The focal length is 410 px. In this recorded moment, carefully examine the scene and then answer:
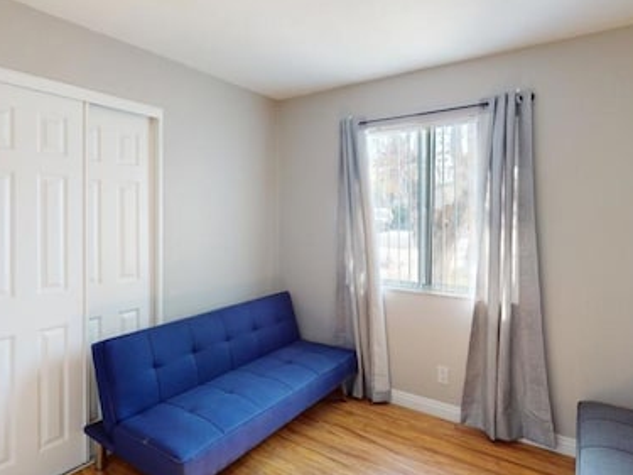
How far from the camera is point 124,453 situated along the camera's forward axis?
193 cm

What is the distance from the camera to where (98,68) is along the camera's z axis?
84.9 inches

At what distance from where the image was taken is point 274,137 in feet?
11.8

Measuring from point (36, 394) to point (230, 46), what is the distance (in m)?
2.18

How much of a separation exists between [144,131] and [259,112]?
1164 mm

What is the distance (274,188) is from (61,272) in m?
1.93

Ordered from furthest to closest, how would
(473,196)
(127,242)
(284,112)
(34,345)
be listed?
(284,112), (473,196), (127,242), (34,345)

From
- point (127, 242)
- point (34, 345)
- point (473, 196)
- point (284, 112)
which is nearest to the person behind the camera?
point (34, 345)

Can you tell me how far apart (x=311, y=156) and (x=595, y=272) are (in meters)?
2.05

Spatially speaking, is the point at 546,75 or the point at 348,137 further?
the point at 348,137

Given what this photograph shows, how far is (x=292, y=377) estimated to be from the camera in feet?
8.55

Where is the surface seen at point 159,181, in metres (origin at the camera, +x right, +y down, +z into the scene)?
(-1.02, -0.36, 2.54)

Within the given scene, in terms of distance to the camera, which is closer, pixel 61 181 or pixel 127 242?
pixel 61 181

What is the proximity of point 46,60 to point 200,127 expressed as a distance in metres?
1.07

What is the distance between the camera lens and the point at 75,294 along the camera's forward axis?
2116mm

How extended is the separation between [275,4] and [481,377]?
252 cm

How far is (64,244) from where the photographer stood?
2.06 meters

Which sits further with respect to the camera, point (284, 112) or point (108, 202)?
point (284, 112)

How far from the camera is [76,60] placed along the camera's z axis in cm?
205

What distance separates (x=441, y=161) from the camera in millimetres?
2935

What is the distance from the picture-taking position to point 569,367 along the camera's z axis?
2.57 metres

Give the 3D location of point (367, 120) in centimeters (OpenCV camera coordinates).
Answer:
(36, -89, 313)

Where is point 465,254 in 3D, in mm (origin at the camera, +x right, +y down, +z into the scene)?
(976, 101, 2895)
